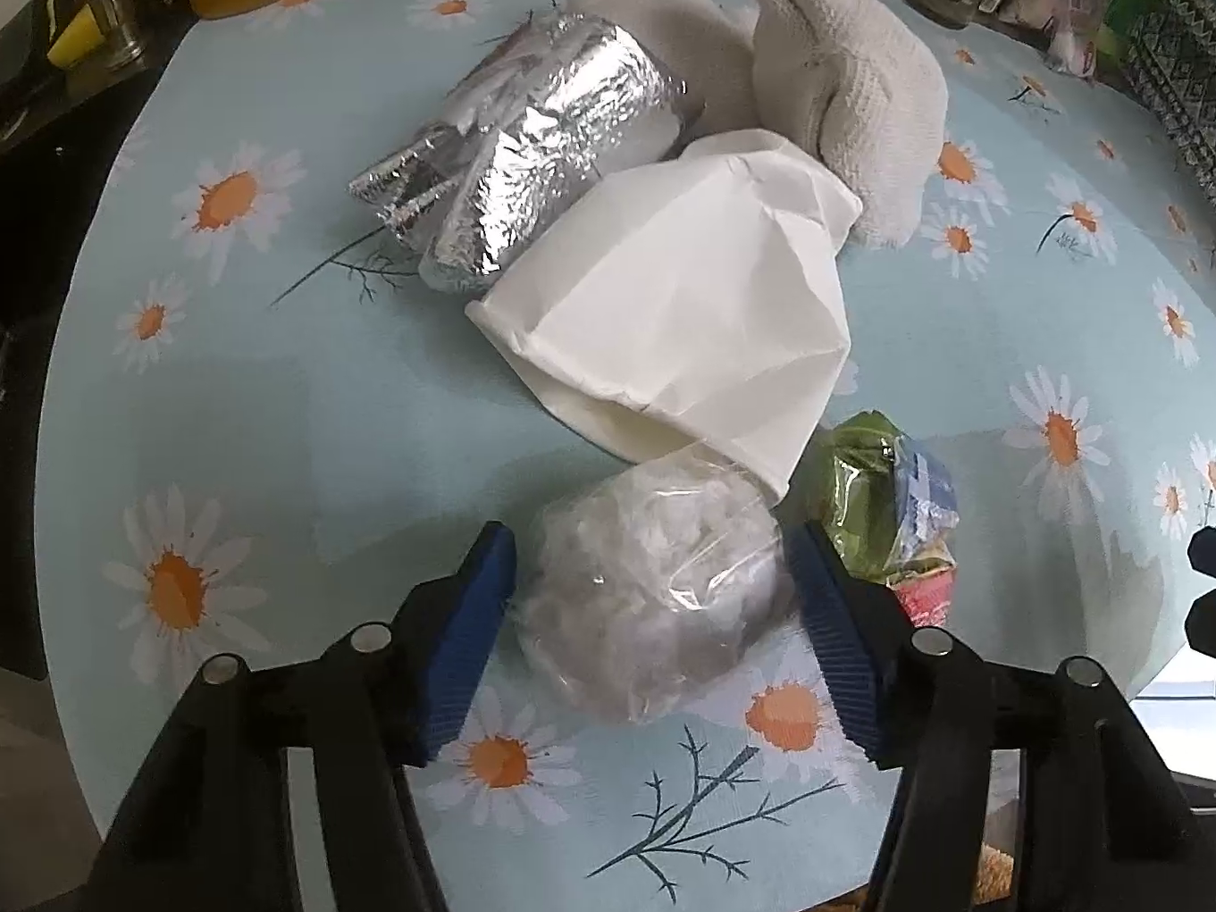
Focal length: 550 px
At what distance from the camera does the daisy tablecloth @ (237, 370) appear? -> 5.1 in.
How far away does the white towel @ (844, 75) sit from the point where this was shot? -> 4.4 in.
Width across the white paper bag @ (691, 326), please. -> 3.6 in.
